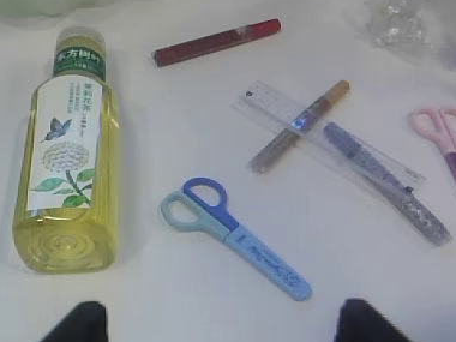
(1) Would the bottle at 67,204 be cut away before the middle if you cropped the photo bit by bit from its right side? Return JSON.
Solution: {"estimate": "no"}
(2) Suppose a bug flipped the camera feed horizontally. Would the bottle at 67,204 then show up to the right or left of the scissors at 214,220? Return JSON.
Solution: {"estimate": "right"}
